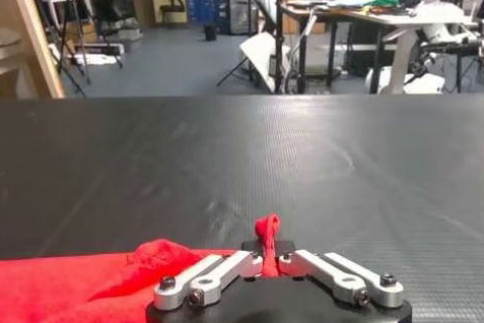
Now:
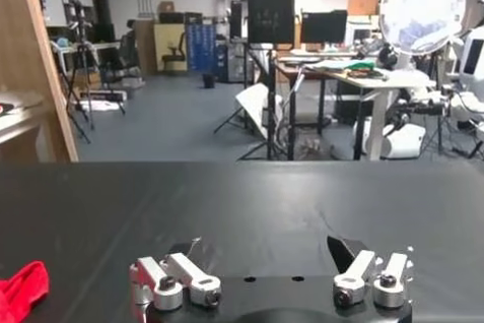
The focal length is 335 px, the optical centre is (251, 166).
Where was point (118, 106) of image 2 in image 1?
[115, 59]
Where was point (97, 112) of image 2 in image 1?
[93, 66]
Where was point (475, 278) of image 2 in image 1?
out of view
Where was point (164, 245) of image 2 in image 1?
[157, 196]
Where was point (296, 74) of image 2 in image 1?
[307, 16]
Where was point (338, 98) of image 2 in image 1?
[349, 47]
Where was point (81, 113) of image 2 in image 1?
[76, 67]
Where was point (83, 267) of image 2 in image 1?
[35, 229]
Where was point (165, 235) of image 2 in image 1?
[158, 183]
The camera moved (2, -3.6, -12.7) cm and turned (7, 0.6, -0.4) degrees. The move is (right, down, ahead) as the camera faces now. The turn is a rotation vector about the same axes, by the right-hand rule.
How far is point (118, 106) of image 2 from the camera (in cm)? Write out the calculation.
Same point in image 1: (115, 59)
Lens distortion: small
Corrected for the turn = (115, 59) rotated by (-7, -0.6, 0.4) degrees = (116, 101)
Disparity in y = 101 - 106 = -5 px, too small to triangulate
Depth by eye: about 441.3 cm
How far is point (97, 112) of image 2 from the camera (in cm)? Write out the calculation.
Same point in image 1: (93, 66)
Lens distortion: small
Corrected for the turn = (93, 66) rotated by (-7, -0.6, 0.4) degrees = (94, 108)
Disparity in y = 108 - 112 = -4 px, too small to triangulate
Depth by eye: about 429.0 cm
